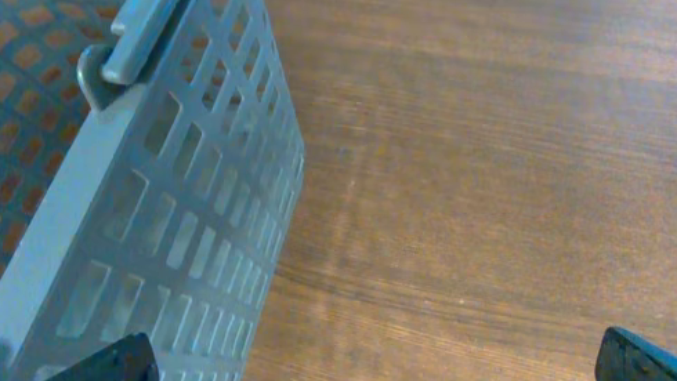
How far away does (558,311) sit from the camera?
0.344m

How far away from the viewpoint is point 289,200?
409 mm

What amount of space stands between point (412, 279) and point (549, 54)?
274 mm

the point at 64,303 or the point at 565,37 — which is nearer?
the point at 64,303

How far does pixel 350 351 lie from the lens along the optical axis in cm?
36.7

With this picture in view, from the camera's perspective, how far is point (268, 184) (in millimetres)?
343

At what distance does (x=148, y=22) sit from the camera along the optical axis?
15.3 cm

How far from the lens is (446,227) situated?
0.393m

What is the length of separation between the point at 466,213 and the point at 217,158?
235mm

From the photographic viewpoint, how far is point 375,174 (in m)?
0.431

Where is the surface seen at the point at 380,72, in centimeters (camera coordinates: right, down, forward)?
(4.6, -12.7, 48.1)

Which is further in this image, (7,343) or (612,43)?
(612,43)

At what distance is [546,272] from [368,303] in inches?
5.98

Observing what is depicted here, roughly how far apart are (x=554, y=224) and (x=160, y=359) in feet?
1.037

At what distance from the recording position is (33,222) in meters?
0.141

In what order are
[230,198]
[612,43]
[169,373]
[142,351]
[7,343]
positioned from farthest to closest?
[612,43], [230,198], [169,373], [7,343], [142,351]

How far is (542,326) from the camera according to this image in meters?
0.342

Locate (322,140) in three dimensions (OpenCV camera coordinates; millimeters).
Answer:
(-15, -51, 459)

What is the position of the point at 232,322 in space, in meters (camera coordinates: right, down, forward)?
(-0.074, 0.093, 0.323)

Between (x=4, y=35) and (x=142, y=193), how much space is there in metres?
0.292

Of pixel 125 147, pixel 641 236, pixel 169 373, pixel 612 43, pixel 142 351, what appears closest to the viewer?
pixel 142 351

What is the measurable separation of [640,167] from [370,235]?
25.0 centimetres

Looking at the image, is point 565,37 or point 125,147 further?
point 565,37
